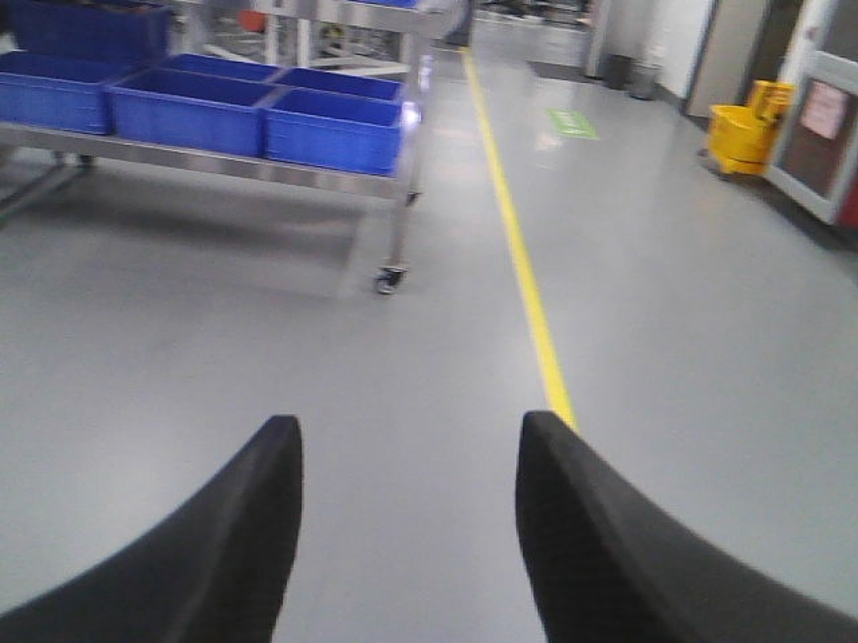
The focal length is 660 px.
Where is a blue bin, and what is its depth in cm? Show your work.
Pixel: (162, 106)
Edge pixels: (111, 98), (261, 121)
Span in the image = √((261 − 111)² + (121 − 98)²) = 152 px
Actual span ≈ 46.2 cm
Depth = focal length × actual span ÷ span in the image = 660 × 46.2 ÷ 152 = 200.6 cm
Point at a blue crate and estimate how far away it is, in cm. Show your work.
Pixel: (317, 127)
Edge pixels: (265, 120), (399, 141)
Span in the image = √((399 − 265)² + (141 − 120)²) = 136 px
Actual span ≈ 42.0 cm
Depth = focal length × actual span ÷ span in the image = 660 × 42.0 ÷ 136 = 203.8 cm
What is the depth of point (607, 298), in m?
2.39
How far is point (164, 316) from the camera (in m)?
1.94
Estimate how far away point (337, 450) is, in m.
1.54
